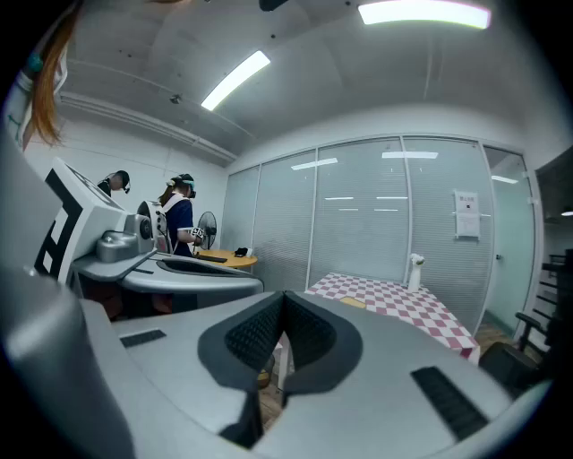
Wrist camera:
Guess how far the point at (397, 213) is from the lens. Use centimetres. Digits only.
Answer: 113
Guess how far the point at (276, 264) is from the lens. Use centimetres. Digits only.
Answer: 196
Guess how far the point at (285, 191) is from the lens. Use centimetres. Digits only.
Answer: 198
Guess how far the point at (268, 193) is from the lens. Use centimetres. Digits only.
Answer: 218
